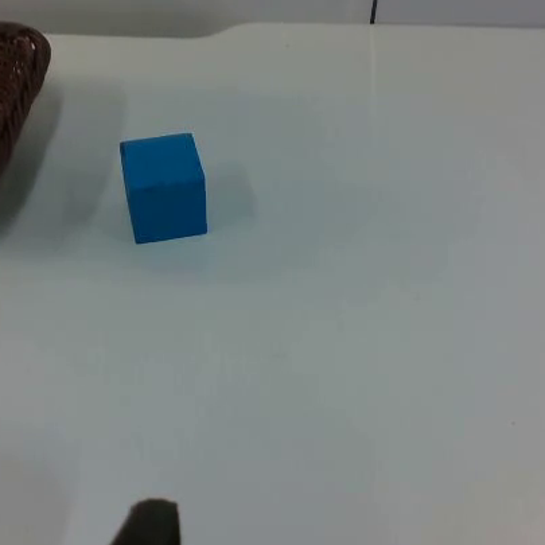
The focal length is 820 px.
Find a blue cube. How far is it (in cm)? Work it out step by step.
Location: (164, 175)
Endpoints: (158, 138), (173, 237)
Apparent size = sqrt((173 - 158)**2 + (237 - 138)**2) = 100 px
Real size ~ 6.6 cm
Distance from the camera = focal length * real size / apparent size = 820 * 6.6 / 100 = 54.1 cm
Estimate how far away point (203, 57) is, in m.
0.693
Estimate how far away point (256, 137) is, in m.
0.621
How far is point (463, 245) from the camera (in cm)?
54.2
